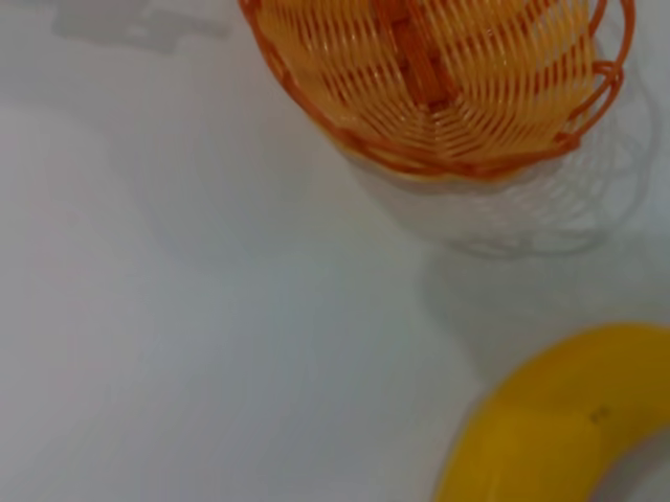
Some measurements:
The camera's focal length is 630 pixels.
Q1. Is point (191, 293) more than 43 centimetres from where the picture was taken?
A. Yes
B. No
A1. B.

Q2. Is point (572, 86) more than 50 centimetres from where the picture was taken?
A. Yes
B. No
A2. B.

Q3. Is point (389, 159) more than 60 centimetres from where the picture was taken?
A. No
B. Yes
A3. A.

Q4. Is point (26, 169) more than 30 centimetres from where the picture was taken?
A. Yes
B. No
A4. B.

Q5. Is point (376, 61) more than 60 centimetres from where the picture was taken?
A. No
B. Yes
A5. A.

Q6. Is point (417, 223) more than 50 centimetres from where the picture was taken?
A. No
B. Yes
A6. A.

